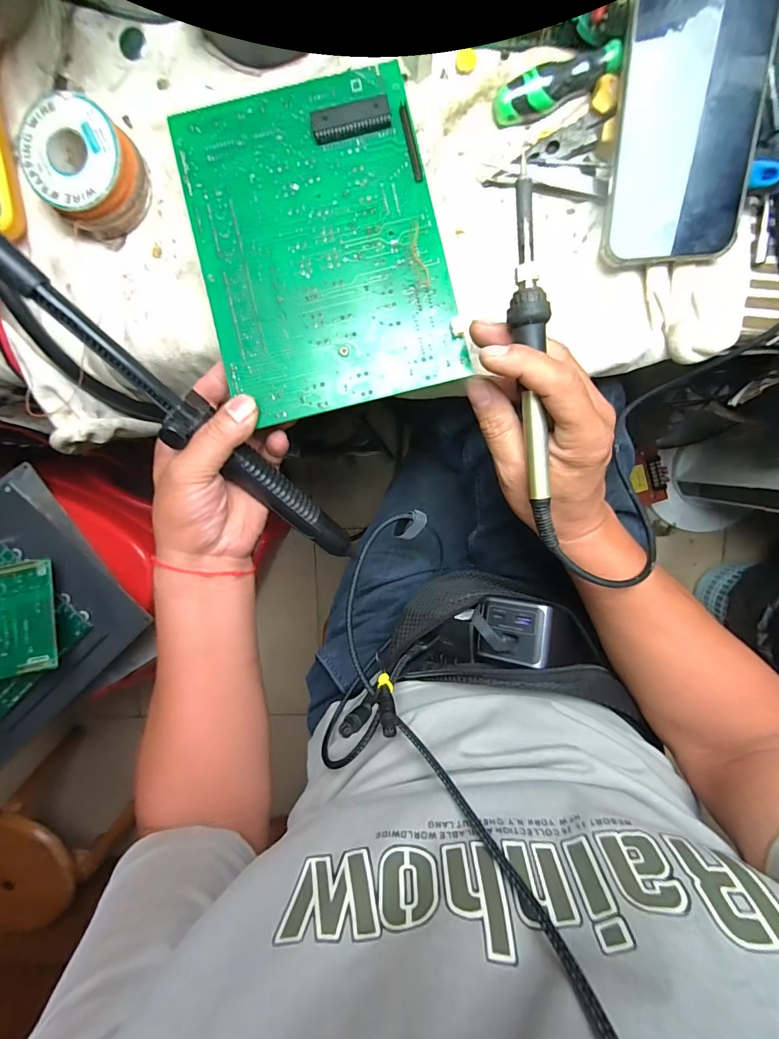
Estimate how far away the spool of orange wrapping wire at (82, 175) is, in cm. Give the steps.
Edges: (26, 111), (139, 224)
Real size ≈ 11.0 cm
Apparent size = √((139 - 26)² + (224 - 111)²) = 160 px
Focal length ≈ 420 px
Depth = focal length × real size / apparent size = 420 × 11.0 / 160 = 28.9 cm
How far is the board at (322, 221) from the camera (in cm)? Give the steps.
Edges: (281, 88), (358, 405)
Real size ≈ 21.5 cm
Apparent size = √((358 - 281)² + (405 - 88)²) = 326 px
Depth = focal length × real size / apparent size = 420 × 21.5 / 326 = 27.7 cm
